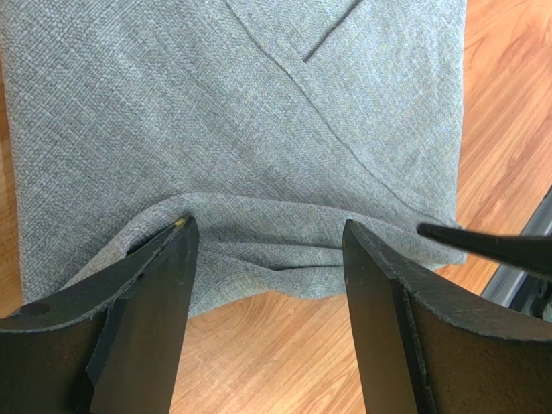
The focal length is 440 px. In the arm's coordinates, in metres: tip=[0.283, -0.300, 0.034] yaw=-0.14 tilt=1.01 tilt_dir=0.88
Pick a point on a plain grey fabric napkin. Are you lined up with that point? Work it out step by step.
Plain grey fabric napkin: at (233, 59)
Where the gripper would land, going straight down: (231, 223)
Gap right in the picture ≈ 0.000 m
Gap up in the picture ≈ 0.062 m
Picture right, in the arm's axes = (cos(yaw), sin(yaw)) = (cos(-0.14), sin(-0.14)) = (0.990, -0.140)
Picture up, in the arm's axes = (-sin(yaw), cos(yaw)) = (0.140, 0.990)
Move = gap right × picture right + gap up × picture up = 0.000 × (0.990, -0.140) + 0.062 × (0.140, 0.990) = (0.009, 0.061) m
New position = tip + move = (0.283, -0.300) + (0.009, 0.061) = (0.292, -0.239) m
Distance to move = √(0.009² + 0.061²) = 0.062 m
Lined up (within 0.02 m)? 0.062 ≥ 0.02, so no
